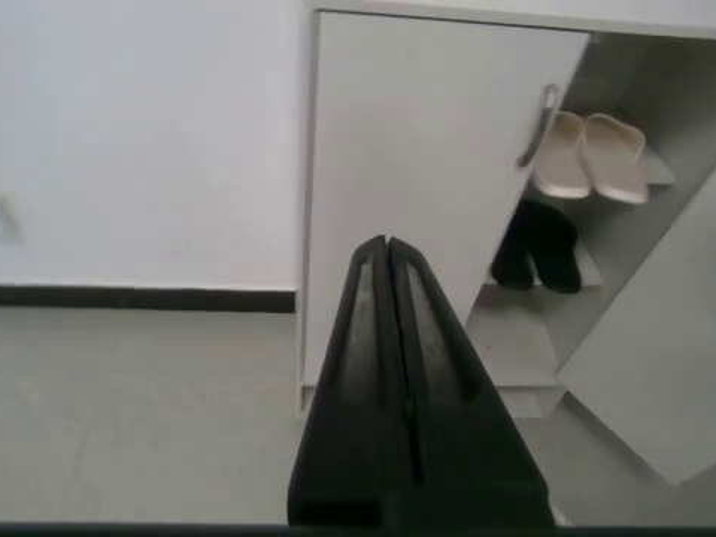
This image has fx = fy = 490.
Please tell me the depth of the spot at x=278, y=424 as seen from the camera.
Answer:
Looking through the camera, the spot at x=278, y=424 is about 103.7 cm away.
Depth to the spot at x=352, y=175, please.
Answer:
The spot at x=352, y=175 sits 56.9 cm from the camera.
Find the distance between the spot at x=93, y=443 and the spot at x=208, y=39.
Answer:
The spot at x=93, y=443 and the spot at x=208, y=39 sit about 80.5 cm from each other.
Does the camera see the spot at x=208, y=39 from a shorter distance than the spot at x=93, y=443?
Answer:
Yes
